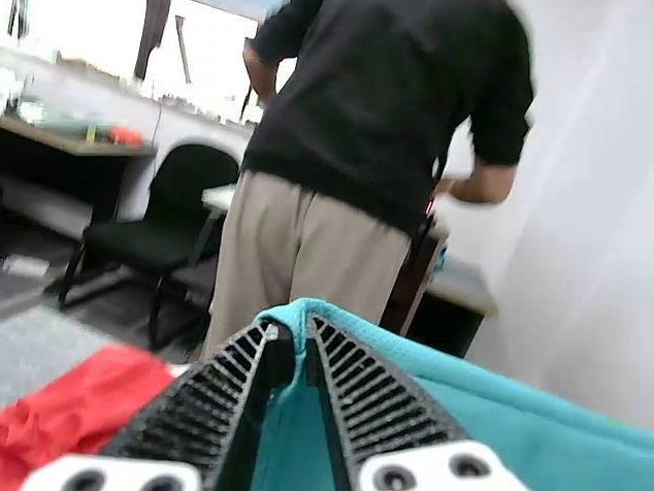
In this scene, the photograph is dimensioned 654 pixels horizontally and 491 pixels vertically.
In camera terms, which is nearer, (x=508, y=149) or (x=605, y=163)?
(x=508, y=149)

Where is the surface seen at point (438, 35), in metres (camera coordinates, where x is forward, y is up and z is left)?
(0.672, 0.299, -0.159)

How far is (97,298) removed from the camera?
216.7cm

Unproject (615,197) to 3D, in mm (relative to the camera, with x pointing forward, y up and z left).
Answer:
(1104, 111, -664)

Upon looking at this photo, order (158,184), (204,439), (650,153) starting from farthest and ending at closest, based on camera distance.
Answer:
(158,184), (650,153), (204,439)

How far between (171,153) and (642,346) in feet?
6.504

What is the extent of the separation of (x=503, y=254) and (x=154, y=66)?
1.855m

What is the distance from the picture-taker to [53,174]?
239.0 centimetres

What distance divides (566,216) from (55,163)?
2.336 metres

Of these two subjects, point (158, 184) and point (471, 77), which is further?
point (158, 184)

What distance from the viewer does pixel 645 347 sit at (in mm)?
918

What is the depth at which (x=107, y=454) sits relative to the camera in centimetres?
7.8

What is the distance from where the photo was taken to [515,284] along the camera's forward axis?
4.445ft

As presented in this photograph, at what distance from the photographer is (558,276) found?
121.6cm

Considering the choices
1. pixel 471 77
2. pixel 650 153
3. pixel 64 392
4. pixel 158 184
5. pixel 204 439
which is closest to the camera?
pixel 204 439

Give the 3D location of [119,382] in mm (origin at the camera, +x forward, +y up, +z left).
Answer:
(584, -171, 260)

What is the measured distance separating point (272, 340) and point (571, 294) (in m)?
1.206

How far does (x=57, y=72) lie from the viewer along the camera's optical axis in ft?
7.776

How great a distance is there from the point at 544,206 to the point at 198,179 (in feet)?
5.045

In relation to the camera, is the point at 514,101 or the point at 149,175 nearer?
the point at 514,101

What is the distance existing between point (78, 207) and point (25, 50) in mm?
886

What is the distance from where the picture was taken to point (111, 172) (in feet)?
7.742

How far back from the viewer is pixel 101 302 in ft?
7.005
